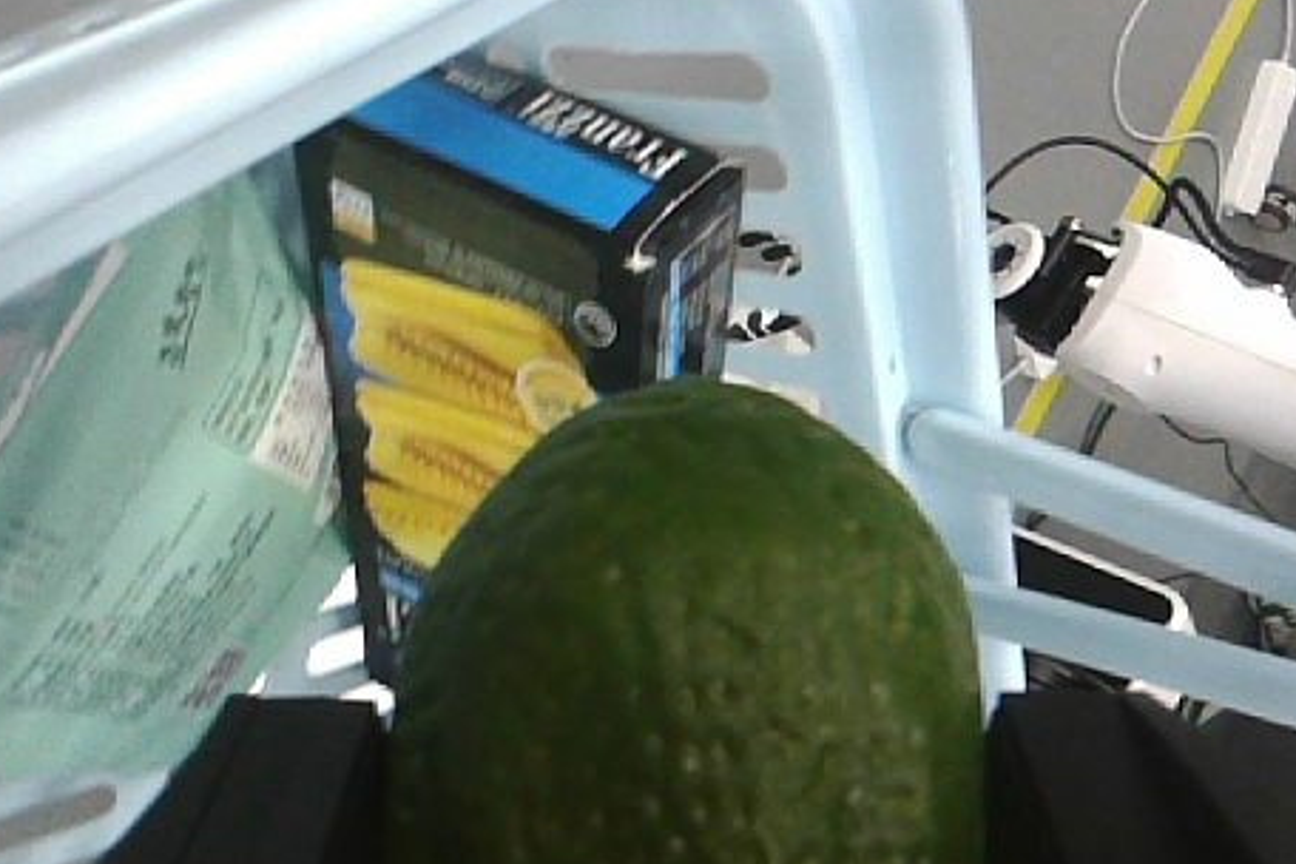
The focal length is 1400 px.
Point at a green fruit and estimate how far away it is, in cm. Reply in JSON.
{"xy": [683, 819], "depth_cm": 9.4}
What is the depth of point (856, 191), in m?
0.266
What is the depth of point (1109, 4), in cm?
184.8
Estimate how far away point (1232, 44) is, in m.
2.097
